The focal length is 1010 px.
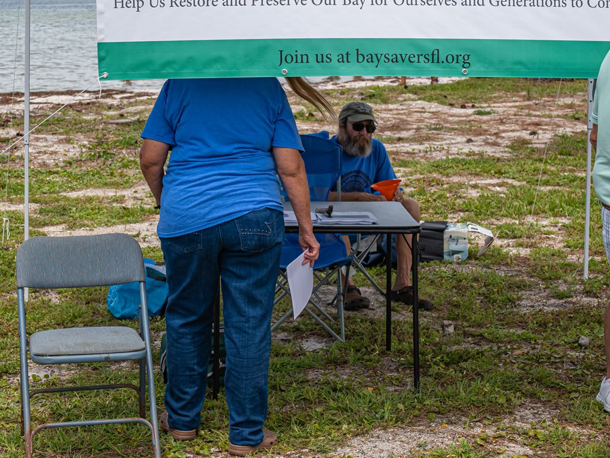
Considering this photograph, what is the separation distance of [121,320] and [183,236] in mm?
2089

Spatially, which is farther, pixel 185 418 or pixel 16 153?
pixel 16 153

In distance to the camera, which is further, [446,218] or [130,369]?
[446,218]

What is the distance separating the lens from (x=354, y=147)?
18.8ft

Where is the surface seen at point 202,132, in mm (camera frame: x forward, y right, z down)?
(3696, -377, -353)

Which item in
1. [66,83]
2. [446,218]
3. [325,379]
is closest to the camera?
[325,379]

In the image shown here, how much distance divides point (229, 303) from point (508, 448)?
123cm

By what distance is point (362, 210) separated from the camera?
4.94 metres

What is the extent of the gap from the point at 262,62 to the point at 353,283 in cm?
289

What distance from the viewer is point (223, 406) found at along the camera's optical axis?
172 inches

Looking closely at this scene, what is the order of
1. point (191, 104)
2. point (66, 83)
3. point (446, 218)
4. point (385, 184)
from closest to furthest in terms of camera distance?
point (191, 104)
point (385, 184)
point (446, 218)
point (66, 83)

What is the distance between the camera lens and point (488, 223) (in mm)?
8164

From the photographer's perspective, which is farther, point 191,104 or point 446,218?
point 446,218

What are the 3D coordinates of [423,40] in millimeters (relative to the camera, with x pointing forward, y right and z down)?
(3706, 435, -692)

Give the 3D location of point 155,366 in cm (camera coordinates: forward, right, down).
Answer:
(481, -71, 65)

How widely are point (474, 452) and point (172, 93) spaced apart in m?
1.79

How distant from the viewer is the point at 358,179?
5.74 meters

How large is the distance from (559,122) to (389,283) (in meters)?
10.2

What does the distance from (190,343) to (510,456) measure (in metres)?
1.29

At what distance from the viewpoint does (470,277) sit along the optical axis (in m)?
6.60

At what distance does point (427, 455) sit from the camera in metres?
3.92

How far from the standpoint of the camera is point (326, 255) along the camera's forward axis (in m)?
5.40

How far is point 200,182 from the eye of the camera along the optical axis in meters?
3.68
